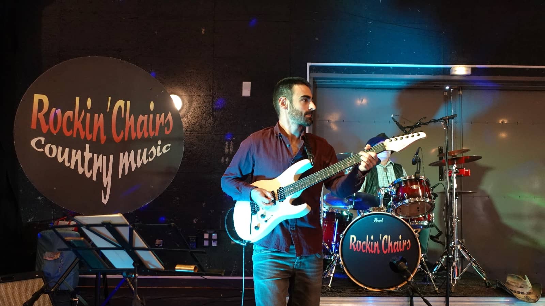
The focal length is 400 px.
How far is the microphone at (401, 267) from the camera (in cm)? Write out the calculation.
Edges: (389, 262), (411, 276)
Actual size across the view ≈ 29.3 cm
Apparent size = √((411 - 389)² + (276 - 262)²) = 26 px
Depth = focal length · actual size / apparent size = 400 · 29.3 / 26 = 450.8 cm
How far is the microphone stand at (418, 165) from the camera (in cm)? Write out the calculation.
Edges: (417, 155), (417, 178)
Actual size across the view ≈ 29.2 cm
Apparent size = 178 - 155 = 23 px
Depth = focal length · actual size / apparent size = 400 · 29.2 / 23 = 507.8 cm
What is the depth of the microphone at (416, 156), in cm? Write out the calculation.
Edges: (420, 147), (413, 165)
Actual size across the view ≈ 24.6 cm
Apparent size = √((420 - 413)² + (165 - 147)²) = 19 px
Depth = focal length · actual size / apparent size = 400 · 24.6 / 19 = 517.9 cm
